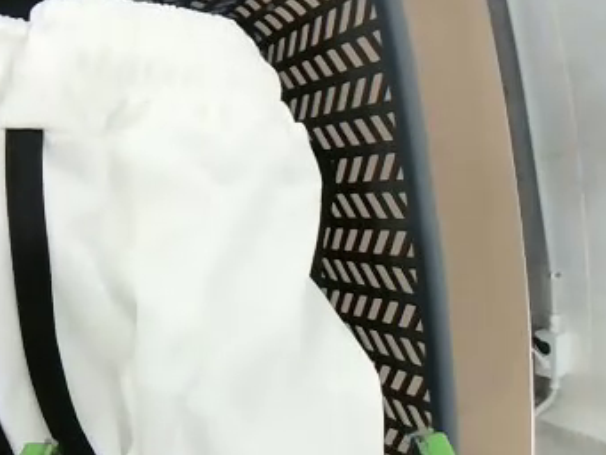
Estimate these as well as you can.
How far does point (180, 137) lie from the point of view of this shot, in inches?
7.1 in

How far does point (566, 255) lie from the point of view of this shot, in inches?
64.6 in

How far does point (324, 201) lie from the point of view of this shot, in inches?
13.2 in

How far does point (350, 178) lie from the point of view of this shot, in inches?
12.3 in

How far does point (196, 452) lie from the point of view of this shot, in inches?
7.1 in

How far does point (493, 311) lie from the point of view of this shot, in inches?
18.4 in

